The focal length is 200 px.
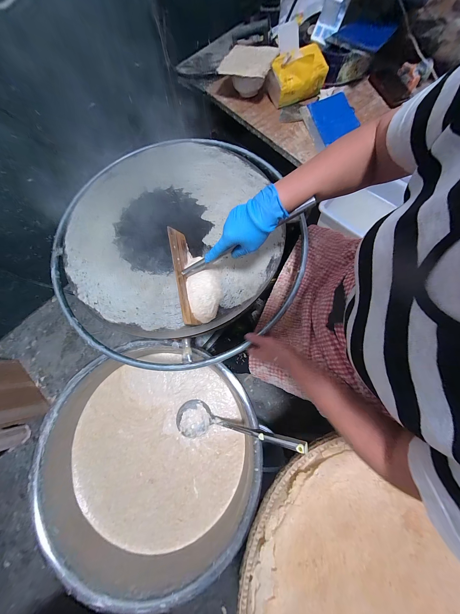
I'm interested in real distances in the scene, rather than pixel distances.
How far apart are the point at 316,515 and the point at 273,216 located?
64.7 centimetres

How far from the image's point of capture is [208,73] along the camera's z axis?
0.76m

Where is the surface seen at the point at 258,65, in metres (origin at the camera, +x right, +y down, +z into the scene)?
(0.085, -0.709, 0.578)

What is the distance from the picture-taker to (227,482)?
56.7 centimetres

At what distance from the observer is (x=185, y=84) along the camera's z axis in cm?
75.3

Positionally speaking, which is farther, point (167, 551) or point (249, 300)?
point (167, 551)

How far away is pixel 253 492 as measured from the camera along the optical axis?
1.593ft

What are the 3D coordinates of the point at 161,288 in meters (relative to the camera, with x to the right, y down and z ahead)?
(-0.166, -0.044, 0.476)

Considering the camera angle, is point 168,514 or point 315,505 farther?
point 168,514

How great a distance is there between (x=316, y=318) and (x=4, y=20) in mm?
1075

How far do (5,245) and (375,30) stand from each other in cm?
146.4

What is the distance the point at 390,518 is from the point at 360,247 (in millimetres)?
610

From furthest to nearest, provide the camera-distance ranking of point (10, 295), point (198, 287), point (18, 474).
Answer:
point (10, 295) → point (18, 474) → point (198, 287)

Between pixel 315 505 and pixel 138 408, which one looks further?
pixel 138 408

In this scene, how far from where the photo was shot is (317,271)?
1.815 feet

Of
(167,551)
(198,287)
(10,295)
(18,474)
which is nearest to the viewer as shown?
(198,287)

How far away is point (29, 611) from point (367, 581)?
1100mm

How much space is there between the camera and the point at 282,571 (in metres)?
0.43

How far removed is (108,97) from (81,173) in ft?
1.01

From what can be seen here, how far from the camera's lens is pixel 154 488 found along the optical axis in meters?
0.56

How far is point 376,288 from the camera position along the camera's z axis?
9.51 inches

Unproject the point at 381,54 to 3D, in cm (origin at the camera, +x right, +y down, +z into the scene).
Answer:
(46.9, -78.3, 61.2)

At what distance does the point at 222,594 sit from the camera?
0.75 m
